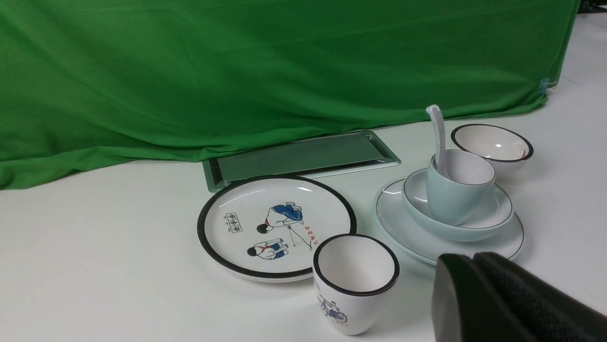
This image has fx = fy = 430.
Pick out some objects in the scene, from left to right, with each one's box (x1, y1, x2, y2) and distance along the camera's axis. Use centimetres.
1. green cloth: [0, 0, 579, 189]; 58.6 cm
2. white plate with black rim: [198, 176, 357, 283]; 52.6 cm
3. metal tray: [202, 131, 401, 192]; 69.4 cm
4. white cup with black rim: [313, 234, 400, 335]; 43.0 cm
5. white plate with black rim: [374, 179, 524, 266]; 54.6 cm
6. light blue bowl: [402, 169, 514, 242]; 51.4 cm
7. light blue cup: [426, 150, 496, 226]; 49.5 cm
8. light blue spoon: [426, 104, 450, 179]; 49.5 cm
9. white bowl with black rim: [451, 124, 534, 177]; 64.3 cm

